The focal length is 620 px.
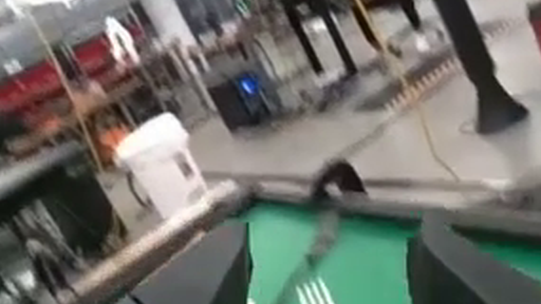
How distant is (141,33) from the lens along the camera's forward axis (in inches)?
212.68

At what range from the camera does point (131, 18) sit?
5.359 metres

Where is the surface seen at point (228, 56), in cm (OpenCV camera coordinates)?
(-37.6, -86.2, 550.5)

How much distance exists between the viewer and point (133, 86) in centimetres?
543.3

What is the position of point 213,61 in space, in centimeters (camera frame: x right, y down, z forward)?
(-51.4, -81.3, 552.2)

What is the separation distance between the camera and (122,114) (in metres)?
5.416

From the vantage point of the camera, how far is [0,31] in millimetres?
5018

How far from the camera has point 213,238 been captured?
95 mm

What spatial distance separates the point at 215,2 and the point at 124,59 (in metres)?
0.957

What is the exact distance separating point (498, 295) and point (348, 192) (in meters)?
0.689

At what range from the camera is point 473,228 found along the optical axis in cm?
51.0

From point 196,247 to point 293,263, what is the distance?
1.847 ft

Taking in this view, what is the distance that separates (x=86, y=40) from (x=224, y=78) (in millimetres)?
1237

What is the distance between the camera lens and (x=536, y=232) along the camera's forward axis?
0.454 m

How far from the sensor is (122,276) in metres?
0.822

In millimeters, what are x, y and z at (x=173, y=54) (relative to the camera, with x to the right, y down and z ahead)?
(-868, -877, 5485)
